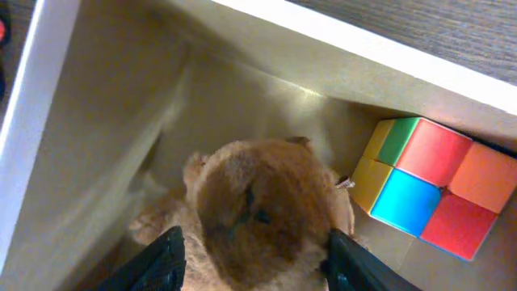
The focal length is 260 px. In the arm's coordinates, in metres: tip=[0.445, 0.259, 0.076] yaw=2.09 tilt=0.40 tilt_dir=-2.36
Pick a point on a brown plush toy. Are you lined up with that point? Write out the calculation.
Brown plush toy: pixel (261, 209)
Going straight down, the gripper lands at: (255, 240)
Offset right in the image: about 0.002 m
Offset up in the image: about 0.012 m
Image right, in the arm's axes = (cos(yaw), sin(yaw)) = (cos(2.09), sin(2.09)) = (-0.496, 0.868)
Image up, in the arm's axes = (-sin(yaw), cos(yaw)) = (-0.868, -0.496)
Move = offset right * image right + offset up * image up = 0.002 * (-0.496, 0.868) + 0.012 * (-0.868, -0.496) = (-0.011, -0.004) m
Target = tip + move = (0.445, 0.259) + (-0.011, -0.004) = (0.434, 0.255) m
Length of the move = sqrt((-0.011)^2 + (-0.004)^2) = 0.012 m
Lined up (within 0.02 m)? 0.012 < 0.02, so yes
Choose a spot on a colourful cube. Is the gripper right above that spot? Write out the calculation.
Colourful cube: pixel (408, 199)
Going straight down, the gripper lands at: (255, 240)
Offset right in the image: about 0.065 m
Offset up in the image: about 0.010 m
Image right, in the arm's axes = (cos(yaw), sin(yaw)) = (cos(2.09), sin(2.09)) = (-0.496, 0.868)
Image up, in the arm's axes = (-sin(yaw), cos(yaw)) = (-0.868, -0.496)
Move = offset right * image right + offset up * image up = 0.065 * (-0.496, 0.868) + 0.010 * (-0.868, -0.496) = (-0.041, 0.051) m
Target = tip + move = (0.445, 0.259) + (-0.041, 0.051) = (0.404, 0.310) m
Length of the move = sqrt((-0.041)^2 + 0.051^2) = 0.065 m
Lined up (within 0.02 m)? 0.065 >= 0.02, so no
